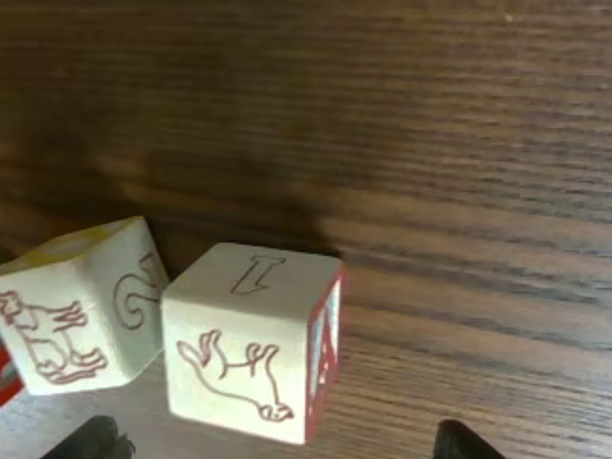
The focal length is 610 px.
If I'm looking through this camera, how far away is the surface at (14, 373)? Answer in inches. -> 6.0
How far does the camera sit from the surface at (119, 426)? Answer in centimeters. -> 17.9
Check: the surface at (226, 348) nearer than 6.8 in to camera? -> Yes
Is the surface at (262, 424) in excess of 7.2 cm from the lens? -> Yes
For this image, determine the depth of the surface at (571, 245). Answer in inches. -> 4.9
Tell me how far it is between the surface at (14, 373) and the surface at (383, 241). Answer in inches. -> 3.9
